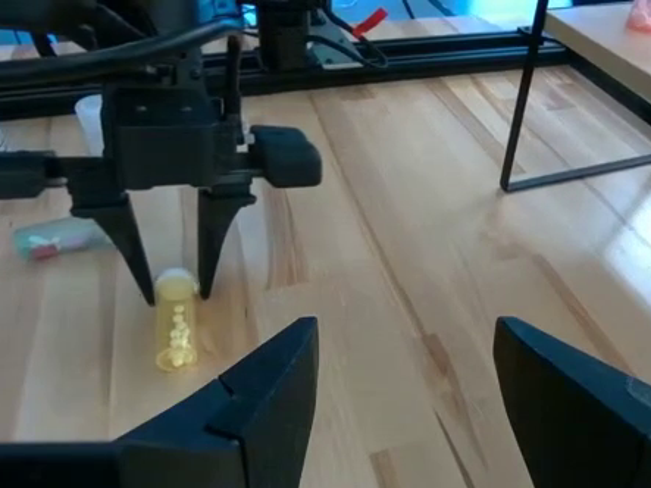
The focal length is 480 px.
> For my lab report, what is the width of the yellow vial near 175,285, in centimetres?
2.2
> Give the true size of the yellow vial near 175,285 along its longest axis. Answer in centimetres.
6.4
